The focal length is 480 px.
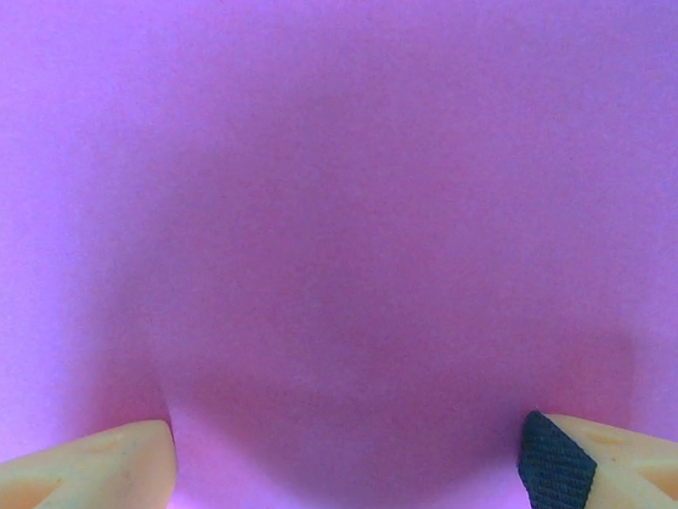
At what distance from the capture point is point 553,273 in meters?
0.084

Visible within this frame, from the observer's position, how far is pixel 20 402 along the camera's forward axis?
9.1 cm

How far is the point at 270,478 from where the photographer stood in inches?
3.68

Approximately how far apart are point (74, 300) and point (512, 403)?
8.4 cm

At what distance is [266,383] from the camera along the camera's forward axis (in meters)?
0.089

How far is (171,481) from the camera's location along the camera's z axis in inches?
3.61

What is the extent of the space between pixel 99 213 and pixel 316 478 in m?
0.065

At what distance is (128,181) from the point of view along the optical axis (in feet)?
0.269

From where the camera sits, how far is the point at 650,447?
7.3 centimetres

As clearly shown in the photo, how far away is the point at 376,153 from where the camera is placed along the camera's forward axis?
0.264 ft

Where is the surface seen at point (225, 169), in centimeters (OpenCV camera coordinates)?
(-1.9, -1.5, 8.1)

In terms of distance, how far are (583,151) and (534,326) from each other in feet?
0.105

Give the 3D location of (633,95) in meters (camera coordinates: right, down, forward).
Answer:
(0.049, -0.027, 0.078)

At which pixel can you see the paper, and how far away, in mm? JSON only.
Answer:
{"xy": [342, 185], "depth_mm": 82}
